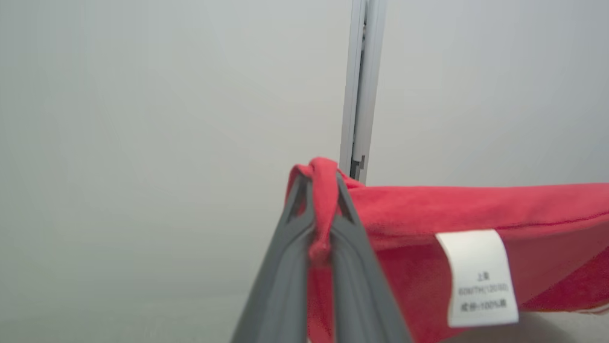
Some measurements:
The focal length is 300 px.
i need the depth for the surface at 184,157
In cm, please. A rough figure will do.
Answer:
It's roughly 61 cm from the lens.
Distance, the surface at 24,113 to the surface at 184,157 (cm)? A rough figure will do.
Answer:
It's about 28 cm.
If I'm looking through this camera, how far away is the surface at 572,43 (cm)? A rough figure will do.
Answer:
69 cm or so.
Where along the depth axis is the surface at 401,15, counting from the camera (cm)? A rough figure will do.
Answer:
It's roughly 61 cm from the lens.
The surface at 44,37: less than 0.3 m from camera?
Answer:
No
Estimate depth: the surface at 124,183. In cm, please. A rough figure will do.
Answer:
About 61 cm.
